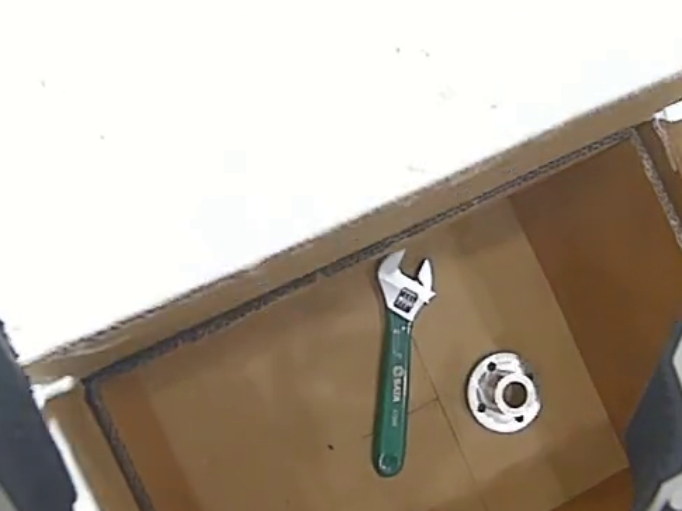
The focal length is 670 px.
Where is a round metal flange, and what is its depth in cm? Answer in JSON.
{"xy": [499, 392], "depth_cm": 47.4}
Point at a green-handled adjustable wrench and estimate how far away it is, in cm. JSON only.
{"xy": [405, 293], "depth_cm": 46.9}
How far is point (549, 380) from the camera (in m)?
0.490
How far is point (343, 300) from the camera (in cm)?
47.6
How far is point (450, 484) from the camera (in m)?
0.469
